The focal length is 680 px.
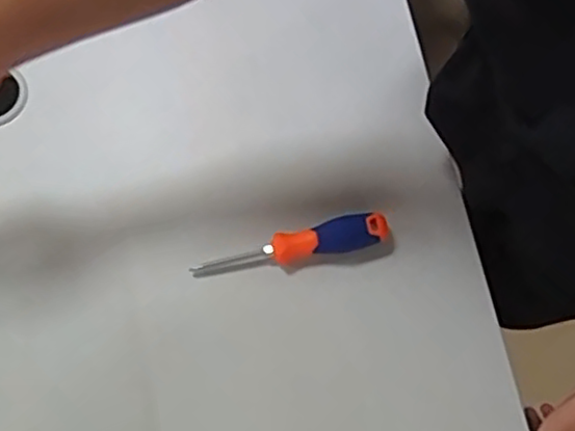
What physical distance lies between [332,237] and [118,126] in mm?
265

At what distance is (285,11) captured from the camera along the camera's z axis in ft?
2.354

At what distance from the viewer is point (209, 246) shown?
0.651 m

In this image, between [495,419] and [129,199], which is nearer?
[495,419]

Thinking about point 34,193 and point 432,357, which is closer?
point 432,357

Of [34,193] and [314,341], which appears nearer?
[314,341]

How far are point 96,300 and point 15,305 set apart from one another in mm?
77

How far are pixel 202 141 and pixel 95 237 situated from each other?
0.143 meters

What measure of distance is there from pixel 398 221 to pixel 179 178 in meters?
0.223

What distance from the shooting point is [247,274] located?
640 millimetres

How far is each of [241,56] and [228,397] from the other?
1.136 feet

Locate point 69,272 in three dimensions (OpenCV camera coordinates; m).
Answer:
(-0.209, 0.055, 0.658)

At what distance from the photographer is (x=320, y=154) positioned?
2.245 ft

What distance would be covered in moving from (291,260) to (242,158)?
12.9 cm

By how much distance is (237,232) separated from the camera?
65.7 centimetres

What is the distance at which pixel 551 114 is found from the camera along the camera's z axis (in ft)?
1.302

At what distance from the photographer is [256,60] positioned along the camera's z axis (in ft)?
2.343

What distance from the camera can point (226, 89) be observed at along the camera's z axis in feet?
2.344

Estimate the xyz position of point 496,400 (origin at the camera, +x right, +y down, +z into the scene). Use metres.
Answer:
(0.185, 0.164, 0.606)

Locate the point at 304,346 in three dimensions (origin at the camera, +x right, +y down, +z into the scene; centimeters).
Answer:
(1.5, 12.0, 62.6)

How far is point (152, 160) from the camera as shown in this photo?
0.705 m
